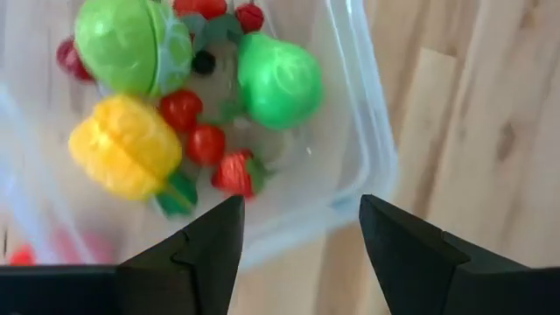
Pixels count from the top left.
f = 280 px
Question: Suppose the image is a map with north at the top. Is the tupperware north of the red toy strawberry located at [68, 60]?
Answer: no

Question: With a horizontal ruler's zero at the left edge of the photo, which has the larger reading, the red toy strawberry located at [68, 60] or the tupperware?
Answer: the tupperware

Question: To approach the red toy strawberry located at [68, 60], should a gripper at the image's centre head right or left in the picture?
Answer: left

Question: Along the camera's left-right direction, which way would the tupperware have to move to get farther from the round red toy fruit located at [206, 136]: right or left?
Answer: right

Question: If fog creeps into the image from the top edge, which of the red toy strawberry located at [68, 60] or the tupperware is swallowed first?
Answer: the red toy strawberry

